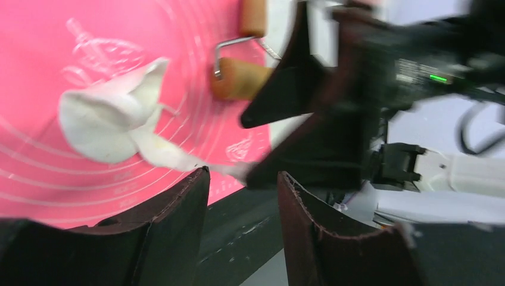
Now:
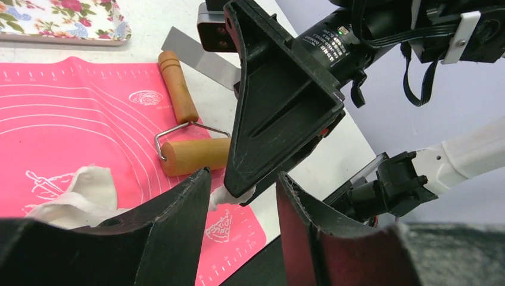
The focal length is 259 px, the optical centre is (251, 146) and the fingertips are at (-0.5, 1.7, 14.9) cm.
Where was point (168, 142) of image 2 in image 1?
[229, 58]
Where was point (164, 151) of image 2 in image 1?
[223, 66]
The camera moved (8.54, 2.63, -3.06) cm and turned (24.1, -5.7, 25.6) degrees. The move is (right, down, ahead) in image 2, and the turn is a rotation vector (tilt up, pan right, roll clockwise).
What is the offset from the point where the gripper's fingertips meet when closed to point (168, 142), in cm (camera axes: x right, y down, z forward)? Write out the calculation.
Same point in image 1: (229, 58)
Lens distortion: small
Without the rotation = (229, 58) rotated by (-24.1, 5.7, -25.6) degrees = (244, 179)
Shift in x = 244 - 168 = 76 px
Pixels from centre = 244 - 251 = -7 px
Depth = (focal length · move right - pixels from centre · move ahead) / shift = (259 · 8.54 - (-7) · (-3.06)) / 76 = (2211.86 - 21.42) / 76 = 2190.44 / 76 = 28.8 cm
Right of the camera = (x - centre x) · depth / focal length = (168 - 251) · 28.8 / 259 = -9.2 cm
Down from the camera = (y - centre y) · depth / focal length = (142 - 146) · 28.8 / 259 = -0.4 cm
Offset = (right, down, depth) - fingertips = (-9.2, -0.4, 28.8) - (-0.5, 1.7, 14.9) = (-8.7, -2.1, 13.9) cm
If I closed now, would that point be between the fingertips? no
